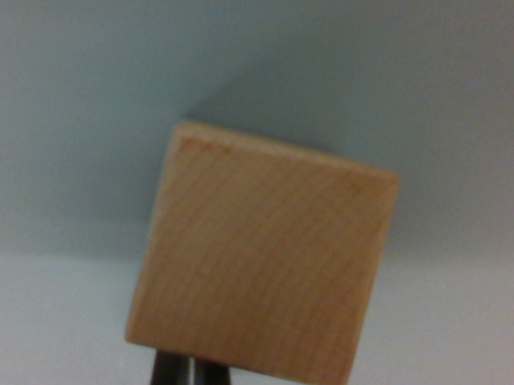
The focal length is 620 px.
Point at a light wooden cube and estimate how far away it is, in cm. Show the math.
Location: (269, 228)
Edges: (150, 229), (372, 281)
Size in the image = sqrt((372 - 150)^2 + (281 - 229)^2) = 228 px
Real size: about 4.5 cm
Distance from the camera = focal length * real size / size in the image = 620 * 4.5 / 228 = 12.2 cm
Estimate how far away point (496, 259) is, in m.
0.158
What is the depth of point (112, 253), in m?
0.156
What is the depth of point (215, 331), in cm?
12.3
